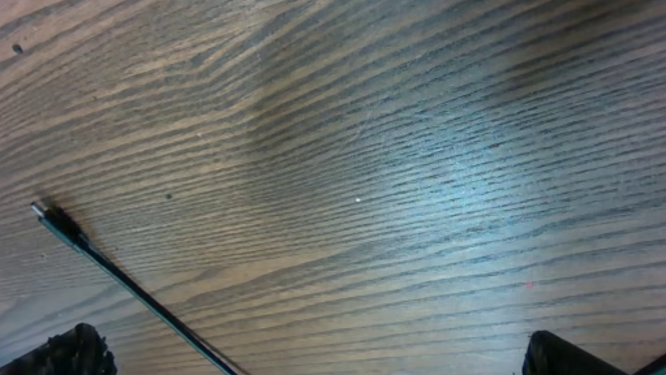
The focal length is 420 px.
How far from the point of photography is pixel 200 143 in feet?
0.522

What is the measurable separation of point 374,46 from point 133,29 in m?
0.079

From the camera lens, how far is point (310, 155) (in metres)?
0.150

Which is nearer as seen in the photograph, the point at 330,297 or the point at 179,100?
the point at 179,100

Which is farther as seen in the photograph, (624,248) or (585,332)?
(585,332)

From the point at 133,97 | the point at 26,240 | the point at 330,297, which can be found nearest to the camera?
the point at 133,97

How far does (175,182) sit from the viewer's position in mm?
175

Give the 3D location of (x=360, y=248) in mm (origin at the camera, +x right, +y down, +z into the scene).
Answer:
(11, 25, 172)

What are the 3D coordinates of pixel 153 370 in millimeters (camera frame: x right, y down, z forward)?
(-130, 133, 299)

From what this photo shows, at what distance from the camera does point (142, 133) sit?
163 mm

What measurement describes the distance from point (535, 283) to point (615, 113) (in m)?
0.071

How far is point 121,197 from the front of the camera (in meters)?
0.189

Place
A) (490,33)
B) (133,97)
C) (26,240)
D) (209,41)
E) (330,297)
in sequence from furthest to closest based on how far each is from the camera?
(26,240), (330,297), (133,97), (209,41), (490,33)

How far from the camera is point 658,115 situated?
114mm

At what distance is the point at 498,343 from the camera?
0.609 feet

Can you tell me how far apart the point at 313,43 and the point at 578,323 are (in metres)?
0.147

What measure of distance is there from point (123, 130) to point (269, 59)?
73 millimetres

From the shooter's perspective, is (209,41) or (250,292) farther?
(250,292)

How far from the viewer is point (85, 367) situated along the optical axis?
0.083 m

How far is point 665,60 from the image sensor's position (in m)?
0.106

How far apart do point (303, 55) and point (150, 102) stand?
6.3 centimetres

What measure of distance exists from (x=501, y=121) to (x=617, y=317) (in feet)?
0.314

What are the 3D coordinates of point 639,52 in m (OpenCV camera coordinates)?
(0.076, -0.033, 0.107)
